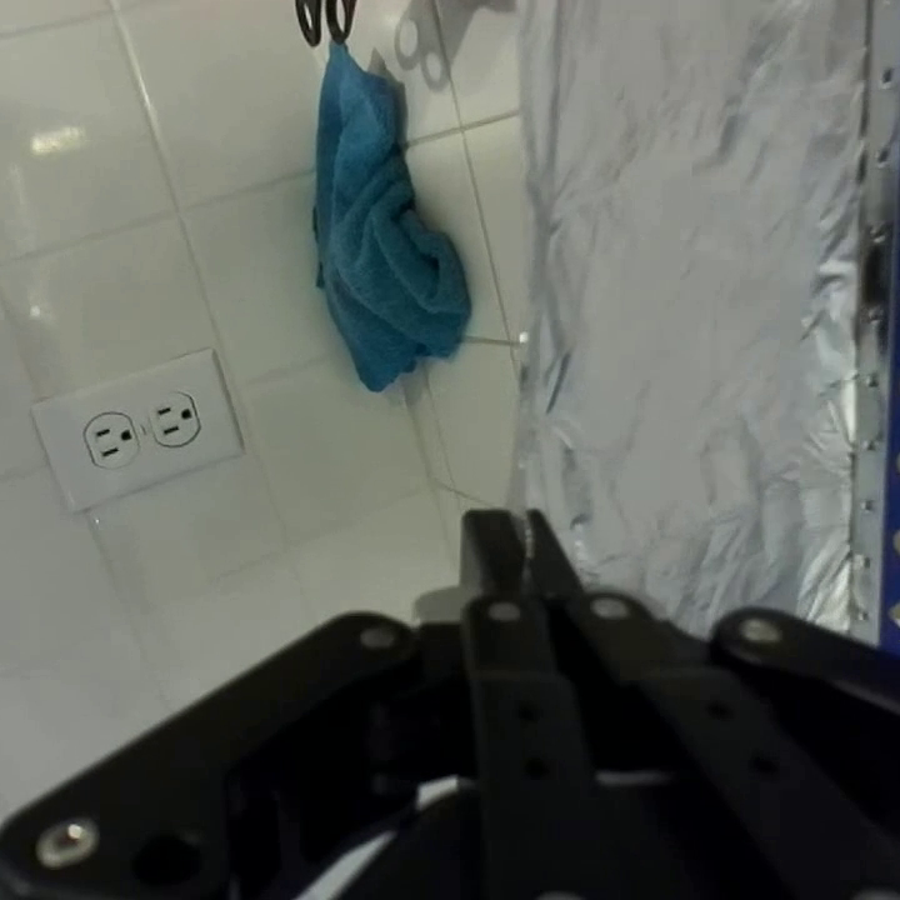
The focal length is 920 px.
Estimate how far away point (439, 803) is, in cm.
9.5
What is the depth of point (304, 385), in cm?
61.1
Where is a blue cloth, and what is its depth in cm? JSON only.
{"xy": [393, 283], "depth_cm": 52.5}
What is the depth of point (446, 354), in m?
0.556
